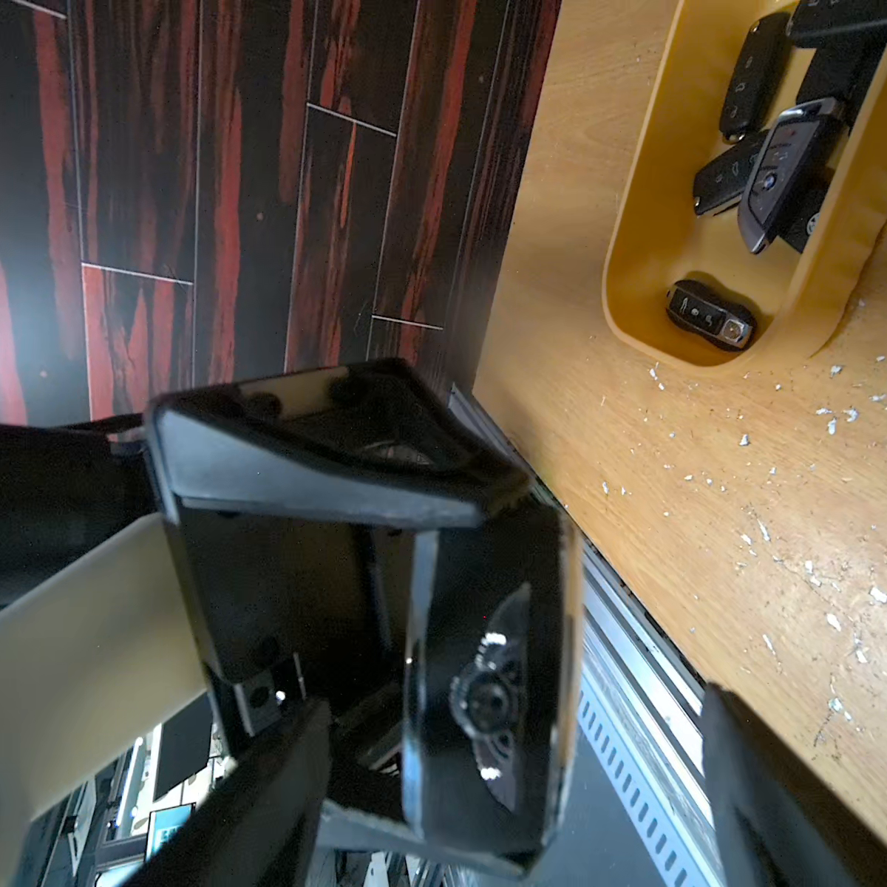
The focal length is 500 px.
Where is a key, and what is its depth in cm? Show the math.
Pixel: (806, 131)
Endpoints: (758, 158), (809, 183)
Size in the image = √((809 − 758)² + (183 − 158)²) = 57 px
True size ≈ 3.4 cm
Distance from the camera = focal length × true size / size in the image = 500 × 3.4 / 57 = 29.8 cm
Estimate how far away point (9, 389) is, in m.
0.605
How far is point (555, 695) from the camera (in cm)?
8.6
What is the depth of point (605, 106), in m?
0.504
